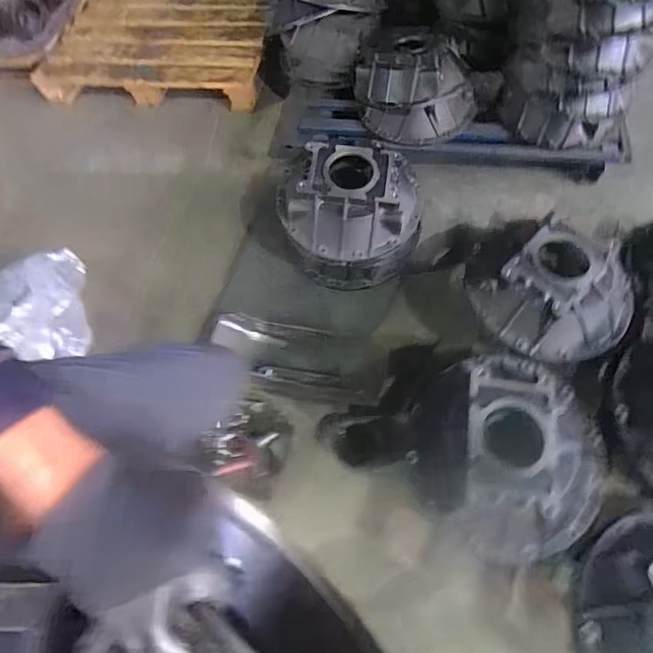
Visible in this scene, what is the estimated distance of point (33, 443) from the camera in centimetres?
33.7

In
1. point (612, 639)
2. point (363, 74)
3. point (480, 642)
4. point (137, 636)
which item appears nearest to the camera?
point (137, 636)

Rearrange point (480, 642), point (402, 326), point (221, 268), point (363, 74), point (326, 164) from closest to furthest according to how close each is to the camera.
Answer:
point (480, 642) → point (326, 164) → point (402, 326) → point (363, 74) → point (221, 268)

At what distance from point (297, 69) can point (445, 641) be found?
1723 mm

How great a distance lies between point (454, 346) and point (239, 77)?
4.442 ft

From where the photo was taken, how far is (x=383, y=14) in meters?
1.492

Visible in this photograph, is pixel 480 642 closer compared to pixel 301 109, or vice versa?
pixel 480 642

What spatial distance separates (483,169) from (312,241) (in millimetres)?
732

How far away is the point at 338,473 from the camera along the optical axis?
3.797 feet

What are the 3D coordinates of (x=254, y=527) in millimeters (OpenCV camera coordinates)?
(-90, 254, 648)

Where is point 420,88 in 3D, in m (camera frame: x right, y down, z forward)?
(0.305, -0.774, 1.425)

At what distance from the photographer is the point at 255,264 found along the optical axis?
5.087ft

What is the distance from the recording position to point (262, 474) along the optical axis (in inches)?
47.19

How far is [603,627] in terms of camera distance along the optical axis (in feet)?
2.642

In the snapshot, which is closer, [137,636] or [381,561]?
[137,636]

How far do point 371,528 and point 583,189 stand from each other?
1198mm

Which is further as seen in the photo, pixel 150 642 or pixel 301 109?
pixel 301 109

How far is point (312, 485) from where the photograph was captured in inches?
45.68

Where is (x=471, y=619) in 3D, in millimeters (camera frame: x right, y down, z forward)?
(298, 589, 1001)

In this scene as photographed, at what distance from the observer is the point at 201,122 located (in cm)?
183.8

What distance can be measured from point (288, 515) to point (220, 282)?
0.818 m

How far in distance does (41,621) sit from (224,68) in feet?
6.243

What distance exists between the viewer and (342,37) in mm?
1480
